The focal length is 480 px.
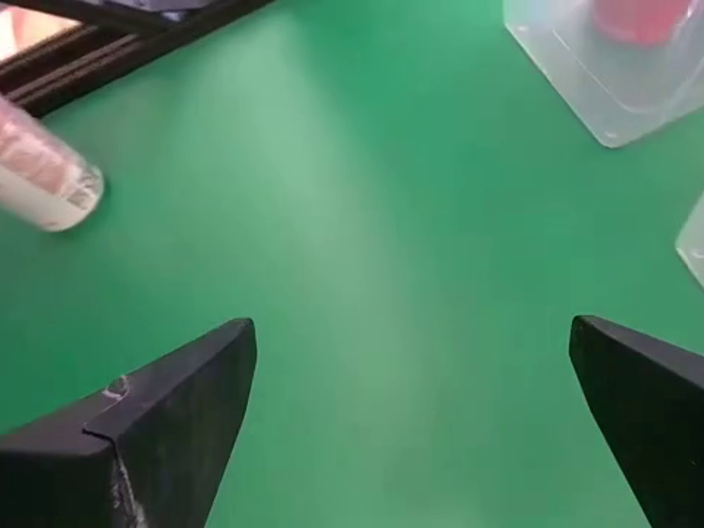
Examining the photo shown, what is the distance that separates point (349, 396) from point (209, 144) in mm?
235

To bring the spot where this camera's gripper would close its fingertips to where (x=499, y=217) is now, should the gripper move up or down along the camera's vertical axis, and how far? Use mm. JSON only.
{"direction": "up", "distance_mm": 48}

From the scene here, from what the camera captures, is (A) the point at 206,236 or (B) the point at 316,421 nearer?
(B) the point at 316,421

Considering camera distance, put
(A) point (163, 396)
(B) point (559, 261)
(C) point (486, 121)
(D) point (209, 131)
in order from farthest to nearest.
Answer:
(D) point (209, 131), (C) point (486, 121), (B) point (559, 261), (A) point (163, 396)

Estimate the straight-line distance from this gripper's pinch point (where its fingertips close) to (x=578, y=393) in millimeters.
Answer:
188

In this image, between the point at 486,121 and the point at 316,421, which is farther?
the point at 486,121

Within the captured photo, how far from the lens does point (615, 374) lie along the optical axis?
0.093 metres

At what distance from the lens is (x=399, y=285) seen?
304mm

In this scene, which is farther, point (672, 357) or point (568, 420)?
point (568, 420)

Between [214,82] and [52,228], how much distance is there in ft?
0.578

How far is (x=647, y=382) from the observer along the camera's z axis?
0.083 meters

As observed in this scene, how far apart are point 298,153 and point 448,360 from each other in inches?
7.56

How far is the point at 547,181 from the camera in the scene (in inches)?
12.05

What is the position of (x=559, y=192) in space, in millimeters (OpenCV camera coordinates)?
(134, -46, 301)

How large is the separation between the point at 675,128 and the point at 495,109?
0.386 ft

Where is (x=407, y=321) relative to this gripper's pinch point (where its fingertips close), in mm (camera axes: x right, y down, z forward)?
(17, 17, 186)

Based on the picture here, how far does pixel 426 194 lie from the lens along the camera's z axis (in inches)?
12.80

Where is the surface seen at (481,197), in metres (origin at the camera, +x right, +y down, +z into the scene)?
(0.087, -0.044, 0.313)

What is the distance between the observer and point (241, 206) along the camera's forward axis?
1.183 ft

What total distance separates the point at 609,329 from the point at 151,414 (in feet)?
0.286

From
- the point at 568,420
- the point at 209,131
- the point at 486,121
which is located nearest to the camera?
the point at 568,420

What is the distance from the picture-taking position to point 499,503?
0.800 ft

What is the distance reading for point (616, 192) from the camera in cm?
29.1

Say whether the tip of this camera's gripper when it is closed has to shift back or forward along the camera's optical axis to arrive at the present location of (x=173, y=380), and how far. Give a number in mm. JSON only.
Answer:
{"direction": "back", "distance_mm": 32}

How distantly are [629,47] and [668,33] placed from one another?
1.01 inches

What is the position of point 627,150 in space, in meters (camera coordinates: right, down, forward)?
(0.180, -0.074, 0.300)

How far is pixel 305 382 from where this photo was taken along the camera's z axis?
0.971 feet
